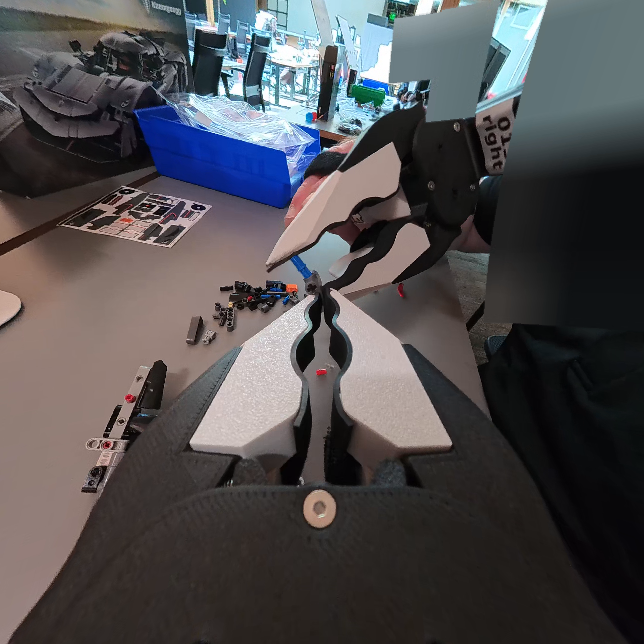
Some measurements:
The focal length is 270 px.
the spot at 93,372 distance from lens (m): 0.241
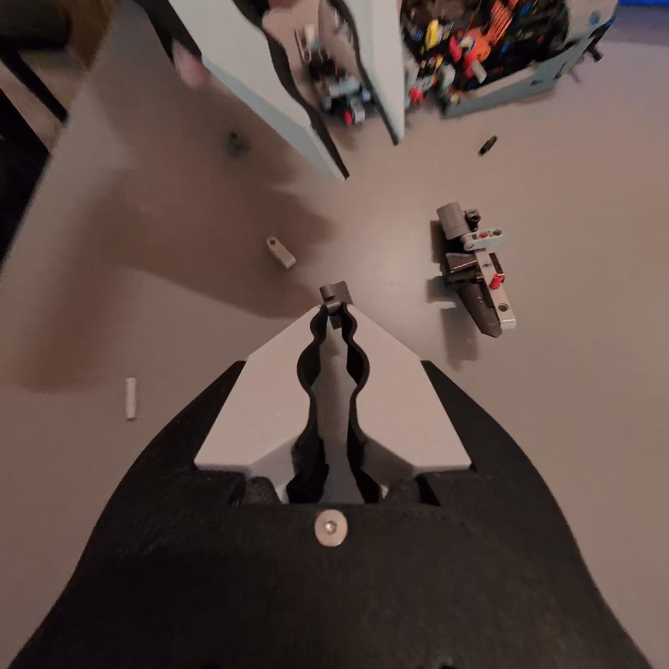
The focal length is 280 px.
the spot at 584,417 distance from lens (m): 0.172
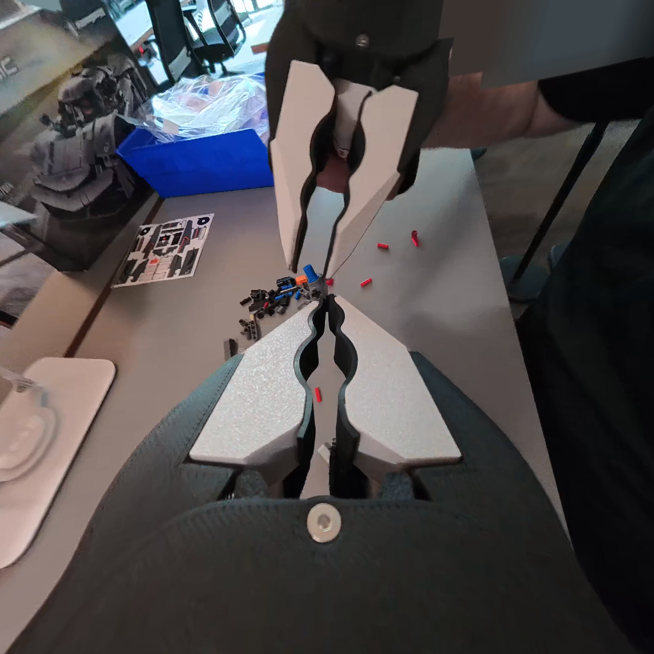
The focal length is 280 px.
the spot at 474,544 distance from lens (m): 0.046
